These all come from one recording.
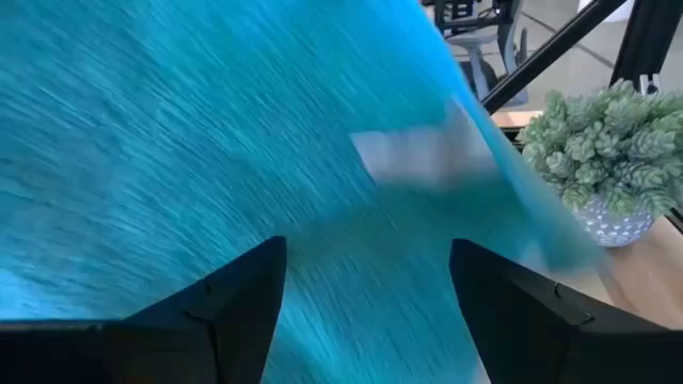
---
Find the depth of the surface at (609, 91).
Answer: The surface at (609, 91) sits about 299mm away.
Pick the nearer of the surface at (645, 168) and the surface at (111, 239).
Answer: The surface at (111, 239) is nearer.
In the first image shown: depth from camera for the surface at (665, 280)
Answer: I'd say 294mm.
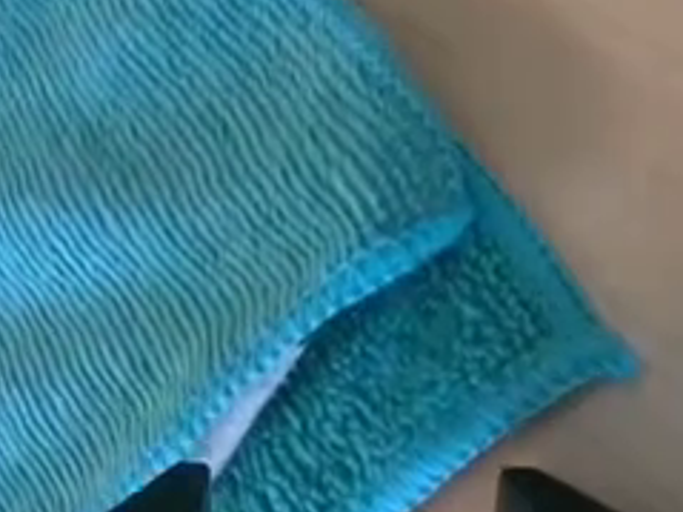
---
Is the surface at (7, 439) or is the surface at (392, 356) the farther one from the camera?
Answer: I'd go with the surface at (7, 439).
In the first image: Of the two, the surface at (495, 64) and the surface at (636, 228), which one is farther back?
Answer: It would be the surface at (495, 64).
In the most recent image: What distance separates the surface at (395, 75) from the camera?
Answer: Its depth is about 121mm.
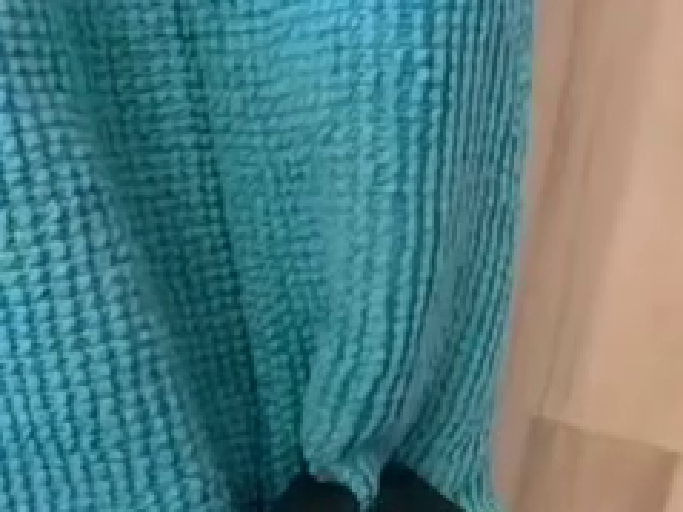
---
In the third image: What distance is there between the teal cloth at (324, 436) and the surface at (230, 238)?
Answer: roughly 26mm
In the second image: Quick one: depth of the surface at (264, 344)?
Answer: Close to 122mm.
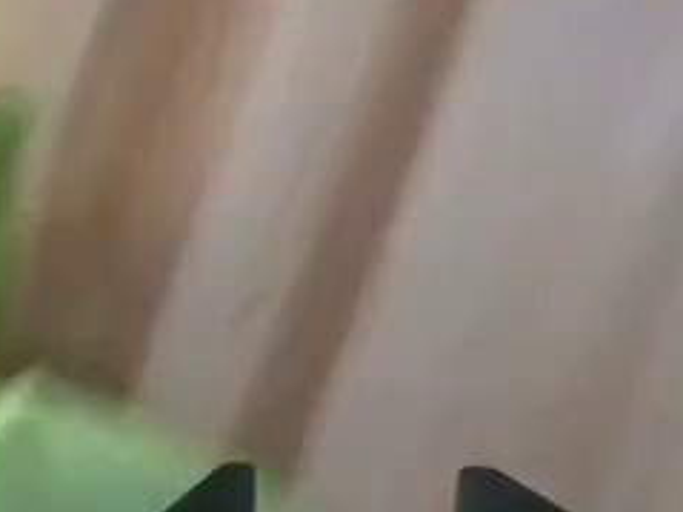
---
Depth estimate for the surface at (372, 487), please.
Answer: It's roughly 199mm from the lens.
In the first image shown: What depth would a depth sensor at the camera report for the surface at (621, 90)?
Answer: The surface at (621, 90) sits about 306mm away.
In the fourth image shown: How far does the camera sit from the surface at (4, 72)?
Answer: Approximately 235mm.
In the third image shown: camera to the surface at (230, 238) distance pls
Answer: I'd estimate 108mm.
